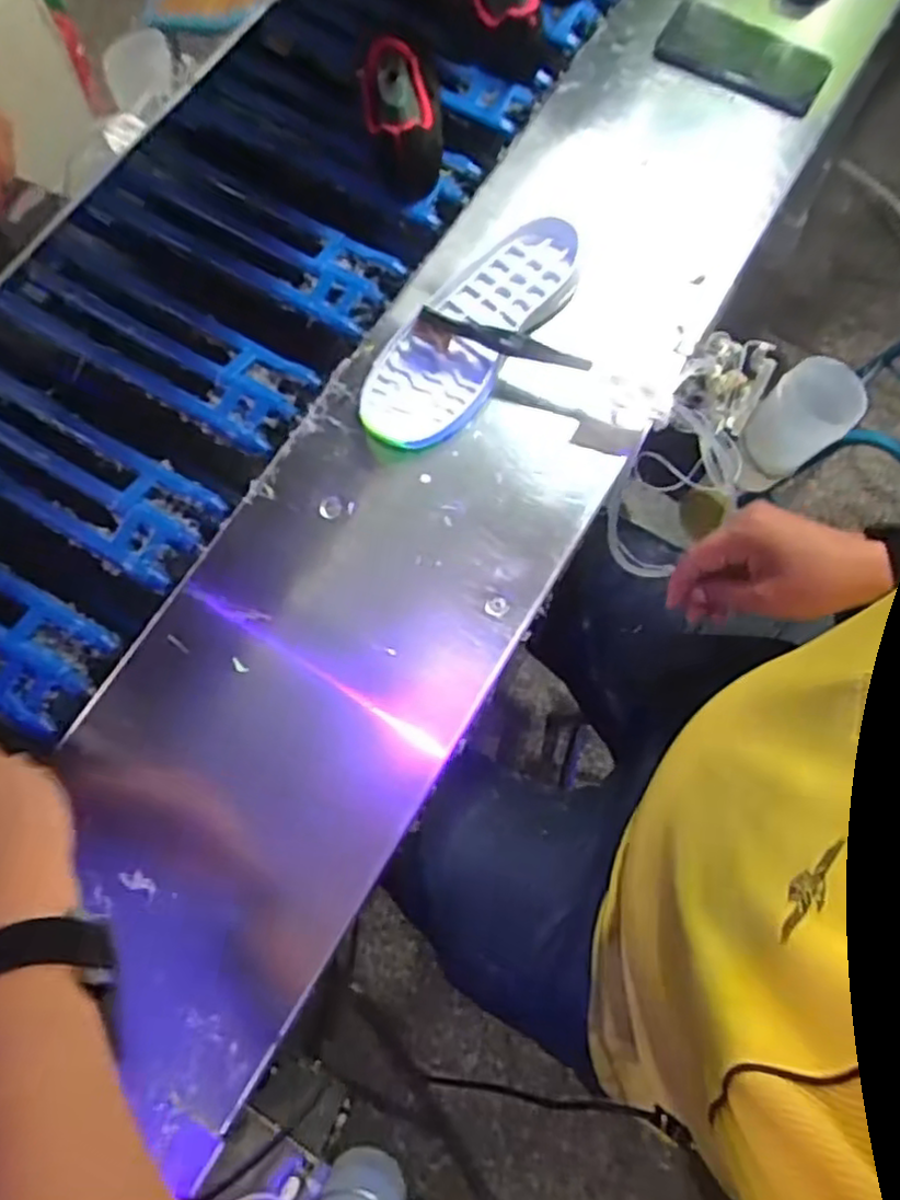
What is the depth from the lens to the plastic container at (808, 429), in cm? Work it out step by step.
Edge pixels: (738, 485), (866, 391)
Real span across the view: about 14.5 cm
Apparent span = sqrt((866 - 738)^2 + (485 - 391)^2) = 159 px
Focal length: about 740 px
Distance = focal length * real span / apparent span = 740 * 14.5 / 159 = 67.5 cm
